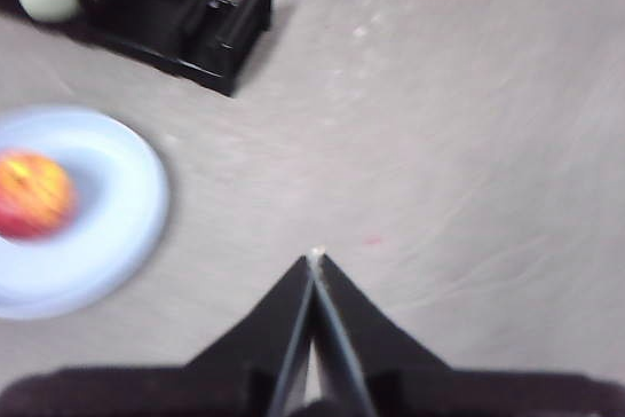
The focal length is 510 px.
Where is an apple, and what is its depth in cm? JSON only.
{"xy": [21, 194], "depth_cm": 40.2}
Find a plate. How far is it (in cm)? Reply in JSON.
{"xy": [102, 228], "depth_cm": 47.4}
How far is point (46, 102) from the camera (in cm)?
53.1
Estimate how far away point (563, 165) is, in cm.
57.6
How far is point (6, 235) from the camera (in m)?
0.409
